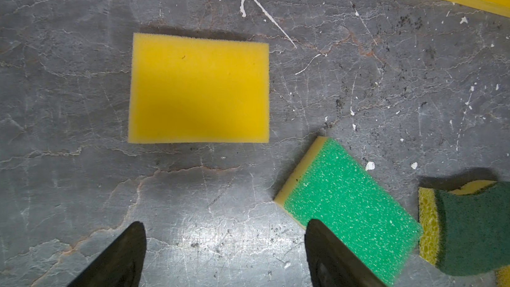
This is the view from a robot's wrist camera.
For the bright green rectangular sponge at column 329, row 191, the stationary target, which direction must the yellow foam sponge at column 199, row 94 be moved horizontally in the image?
right

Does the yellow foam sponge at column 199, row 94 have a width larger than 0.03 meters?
yep

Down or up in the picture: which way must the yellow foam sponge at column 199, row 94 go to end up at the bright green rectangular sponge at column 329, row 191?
down

